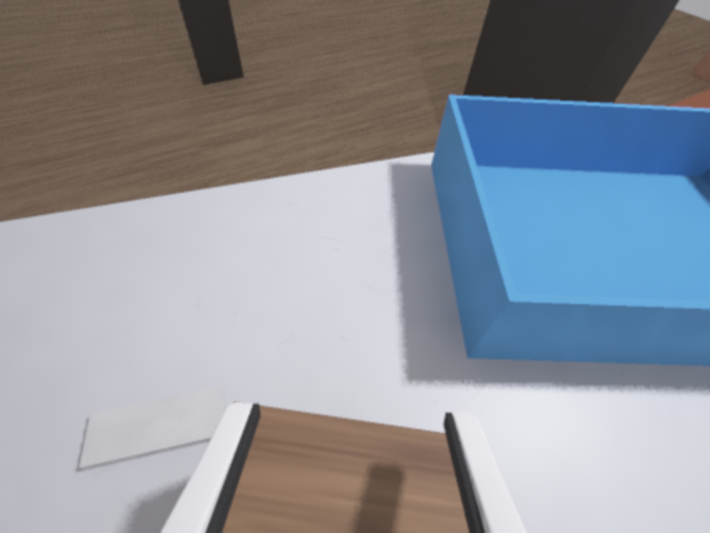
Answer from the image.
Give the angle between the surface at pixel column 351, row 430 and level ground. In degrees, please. Roughly 0°.
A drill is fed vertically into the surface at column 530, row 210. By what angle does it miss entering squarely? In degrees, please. Roughly 0°.
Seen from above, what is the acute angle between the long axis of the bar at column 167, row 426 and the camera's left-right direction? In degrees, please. Roughly 13°.
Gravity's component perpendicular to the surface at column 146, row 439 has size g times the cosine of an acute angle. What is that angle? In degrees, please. Roughly 0°.
